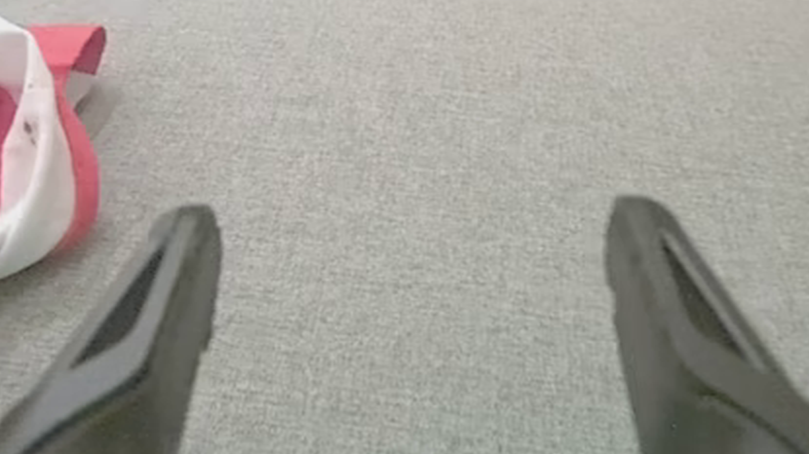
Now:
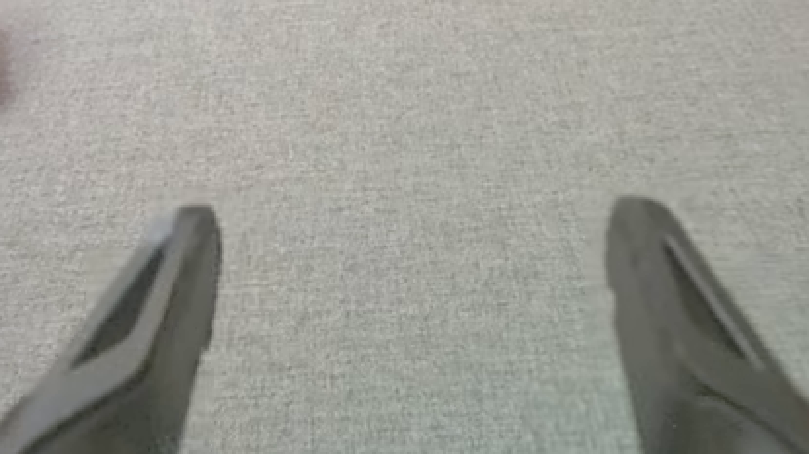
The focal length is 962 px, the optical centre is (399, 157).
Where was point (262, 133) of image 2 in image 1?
[422, 230]
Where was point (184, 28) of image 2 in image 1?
[349, 100]
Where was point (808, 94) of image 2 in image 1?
out of view
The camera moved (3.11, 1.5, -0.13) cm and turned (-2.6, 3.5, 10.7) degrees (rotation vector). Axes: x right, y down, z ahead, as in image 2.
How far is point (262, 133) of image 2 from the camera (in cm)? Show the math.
Match in image 1: (422, 230)
Lens distortion: small
With the camera's turn undone = (422, 230) rotated by (2.6, -3.5, -10.7) degrees = (373, 186)
Parallax in x = 373 - 262 = 111 px
Pixels from centre = 373 - 399 = -26 px
Depth = (focal length * move right - pixels from centre * move ahead) / parallax = (962 * 3.11 - (-26) * (-0.13)) / 111 = (2991.82 - 3.38) / 111 = 2988.44 / 111 = 26.9 cm
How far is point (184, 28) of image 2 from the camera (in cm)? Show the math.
Match in image 1: (349, 100)
Lens distortion: small
With the camera's turn undone = (349, 100) rotated by (2.6, -3.5, -10.7) degrees = (276, 72)
Parallax in x = 276 - 184 = 92 px
Pixels from centre = 276 - 399 = -123 px
Depth = (focal length * move right - pixels from centre * move ahead) / parallax = (962 * 3.11 - (-123) * (-0.13)) / 92 = (2991.82 - 15.99) / 92 = 2975.83 / 92 = 32.3 cm
